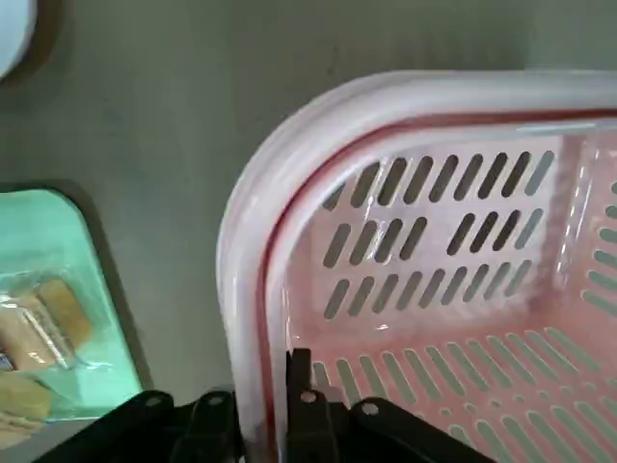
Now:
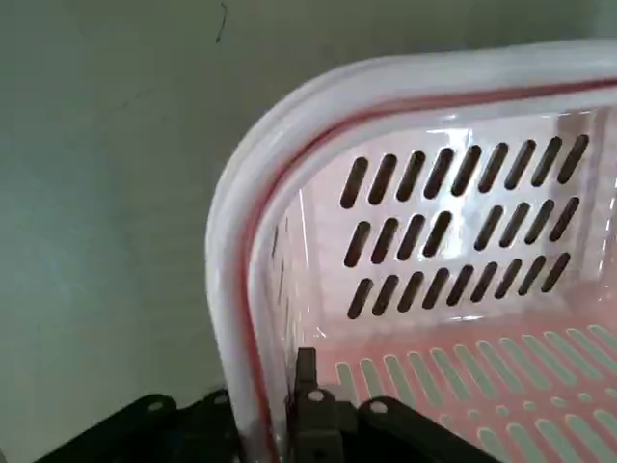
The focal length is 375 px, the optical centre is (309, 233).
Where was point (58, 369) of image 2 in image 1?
[194, 311]
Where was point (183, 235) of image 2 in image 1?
hidden
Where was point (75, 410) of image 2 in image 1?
[203, 343]
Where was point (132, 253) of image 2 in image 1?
hidden
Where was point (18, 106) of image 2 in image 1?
[192, 120]
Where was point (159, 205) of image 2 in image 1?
hidden
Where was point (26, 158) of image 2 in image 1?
[192, 156]
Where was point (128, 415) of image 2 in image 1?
on the gripper
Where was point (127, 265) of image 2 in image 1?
hidden
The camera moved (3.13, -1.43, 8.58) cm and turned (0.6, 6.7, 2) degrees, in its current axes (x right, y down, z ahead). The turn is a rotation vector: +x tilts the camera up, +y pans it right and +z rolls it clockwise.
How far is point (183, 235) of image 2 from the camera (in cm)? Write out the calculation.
Same point in image 1: hidden, so can't triangulate
Depth by eye ≈ 24.8 cm
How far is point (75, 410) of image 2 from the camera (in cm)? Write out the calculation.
Same point in image 1: (203, 343)
Lens distortion: small
With the camera's turn undone = (203, 343) rotated by (-0.6, -6.7, -2) degrees = (158, 356)
Shift in x = 158 - 75 = 83 px
Pixels from centre = 158 - 309 = -151 px
Depth = (focal length × move right - pixels from centre × move ahead) / shift = (375 × 3.13 - (-151) × 8.58) / 83 = (1173.75 - (-1295.58)) / 83 = 2469.33 / 83 = 29.8 cm
